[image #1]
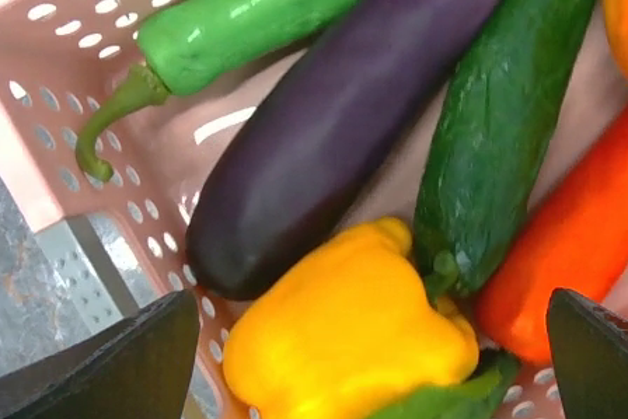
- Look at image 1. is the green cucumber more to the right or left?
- Right
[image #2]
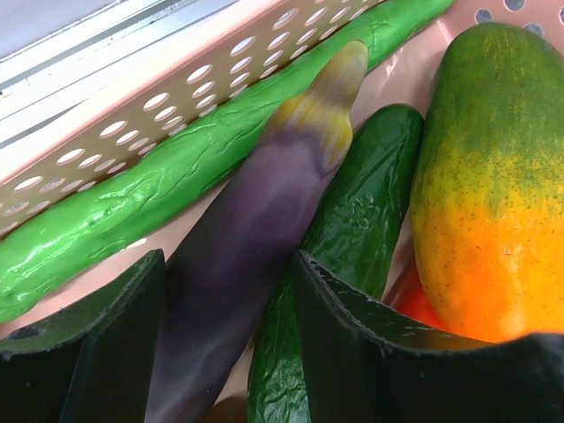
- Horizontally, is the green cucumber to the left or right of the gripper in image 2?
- Left
